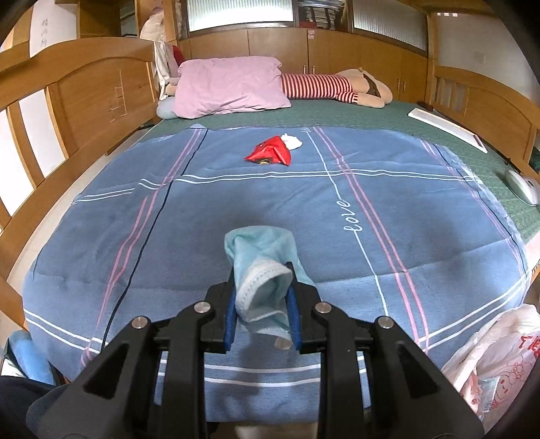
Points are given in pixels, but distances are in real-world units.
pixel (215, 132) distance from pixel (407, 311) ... 24.2 inches
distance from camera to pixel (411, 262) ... 7.9 inches
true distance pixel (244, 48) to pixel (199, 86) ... 24.2 inches
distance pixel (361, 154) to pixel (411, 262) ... 11.5 inches
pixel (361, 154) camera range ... 16.2 inches
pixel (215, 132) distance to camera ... 22.5 inches
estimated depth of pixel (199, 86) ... 28.4 inches
